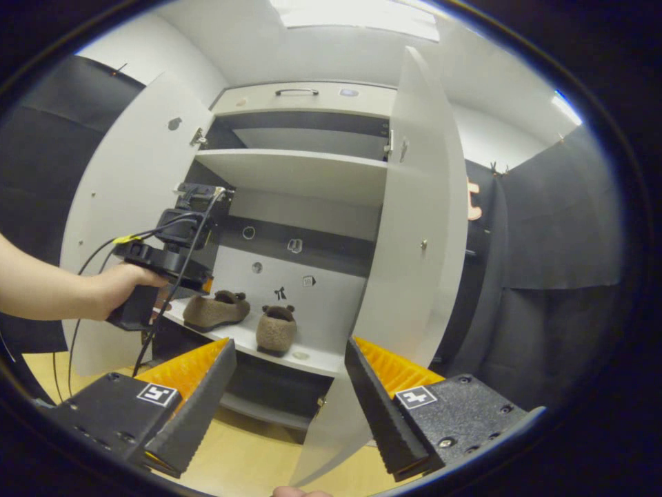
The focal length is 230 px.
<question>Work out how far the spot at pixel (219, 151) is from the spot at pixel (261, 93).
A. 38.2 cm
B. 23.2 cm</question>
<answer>B</answer>
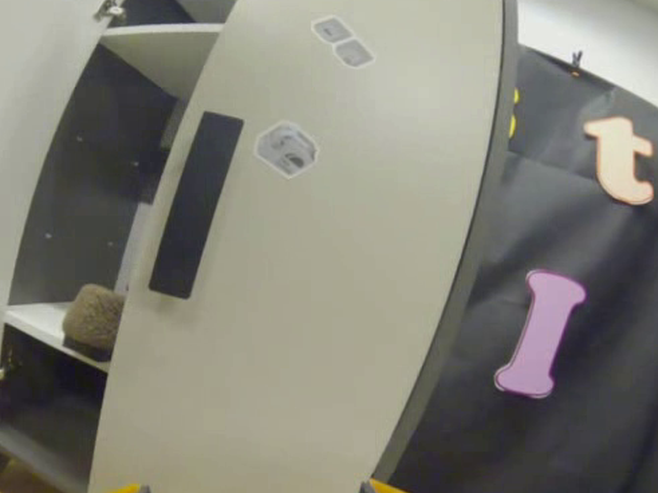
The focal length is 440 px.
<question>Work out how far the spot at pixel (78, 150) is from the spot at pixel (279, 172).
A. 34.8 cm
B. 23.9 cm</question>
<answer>A</answer>
